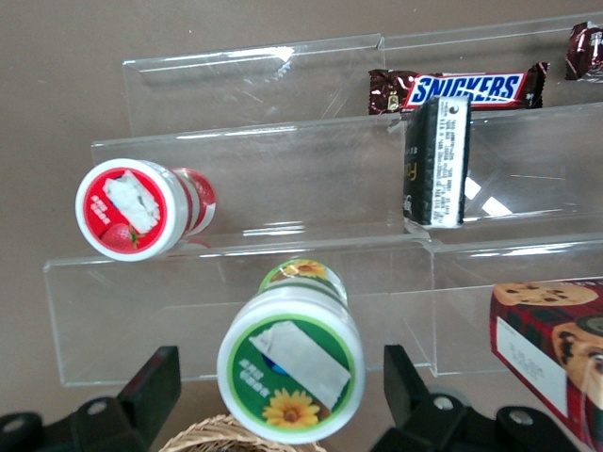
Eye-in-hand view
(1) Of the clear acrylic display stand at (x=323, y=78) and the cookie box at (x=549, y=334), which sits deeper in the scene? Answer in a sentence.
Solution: Of the clear acrylic display stand at (x=323, y=78) and the cookie box at (x=549, y=334), the one with the larger depth is the clear acrylic display stand.
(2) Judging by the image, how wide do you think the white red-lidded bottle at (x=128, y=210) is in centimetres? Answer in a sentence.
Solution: Width-wise, the white red-lidded bottle at (x=128, y=210) comes in at 5.2 cm.
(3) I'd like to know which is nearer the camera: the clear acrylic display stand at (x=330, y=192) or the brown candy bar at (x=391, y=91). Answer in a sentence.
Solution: In this photo, of the clear acrylic display stand at (x=330, y=192) and the brown candy bar at (x=391, y=91), the one closer to the camera is the brown candy bar.
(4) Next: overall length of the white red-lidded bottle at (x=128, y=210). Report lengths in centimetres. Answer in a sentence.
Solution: Along its longest axis, the white red-lidded bottle at (x=128, y=210) measures 8.4 cm.
